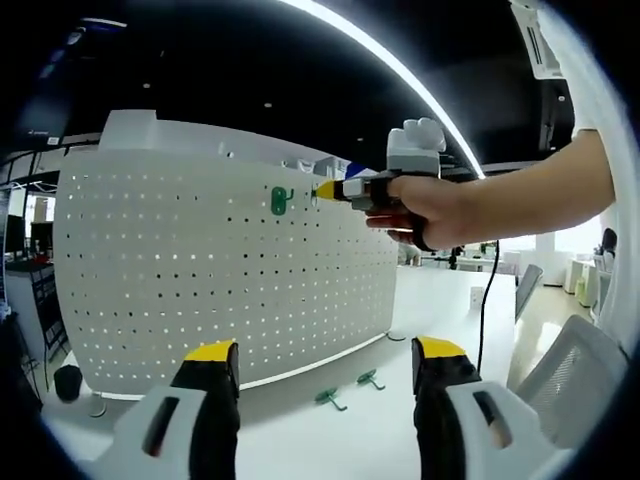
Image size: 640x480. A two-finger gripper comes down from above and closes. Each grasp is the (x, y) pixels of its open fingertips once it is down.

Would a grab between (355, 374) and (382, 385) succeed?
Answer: Yes

